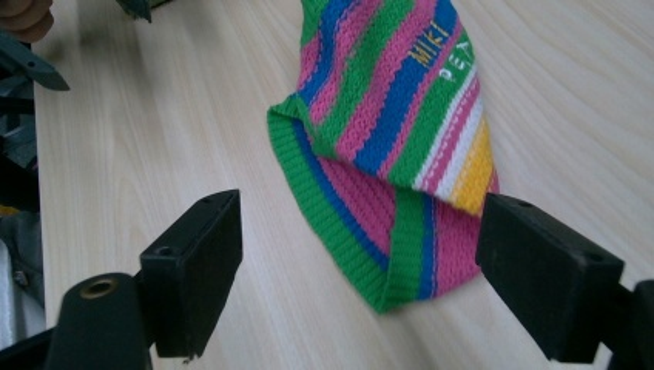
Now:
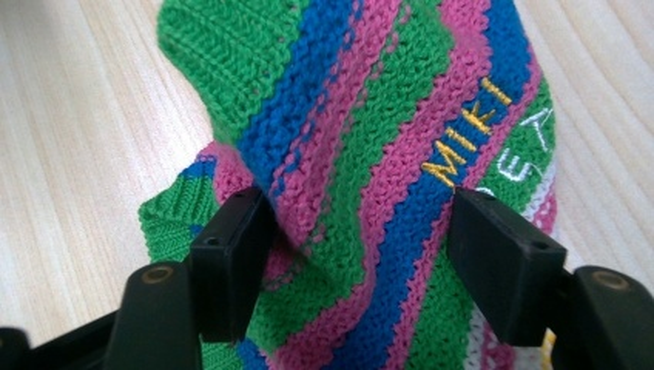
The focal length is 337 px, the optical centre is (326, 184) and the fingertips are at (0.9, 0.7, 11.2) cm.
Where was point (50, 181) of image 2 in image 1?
[214, 110]
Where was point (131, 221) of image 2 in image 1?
[259, 124]
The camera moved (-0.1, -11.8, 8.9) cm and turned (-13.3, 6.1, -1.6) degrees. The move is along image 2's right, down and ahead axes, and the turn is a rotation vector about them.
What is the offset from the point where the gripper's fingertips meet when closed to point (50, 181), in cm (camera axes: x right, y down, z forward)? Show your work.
Match in image 1: (214, 110)
Lens distortion: small
With the camera's turn undone = (214, 110) rotated by (13.3, -6.1, 1.6) degrees = (164, 12)
Disparity in y = 12 − 181 = -169 px
Pixels from centre = 12 − 184 = -172 px
Depth = (focal length × move down − pixels from centre × move ahead) ÷ disparity = (337 × (-11.8) − (-172) × 8.9) ÷ (-169) = (-3976.6 − (-1530.8)) ÷ (-169) = -2445.8 ÷ (-169) = 14.5 cm
Right of the camera ≈ -12.1 cm
Down from the camera ≈ -0.2 cm
Offset = (right, down, depth) − fingertips = (-12.1, -0.2, 14.5) − (0.9, 0.7, 11.2) = (-13.0, -0.9, 3.3) cm
Between the fingers? no
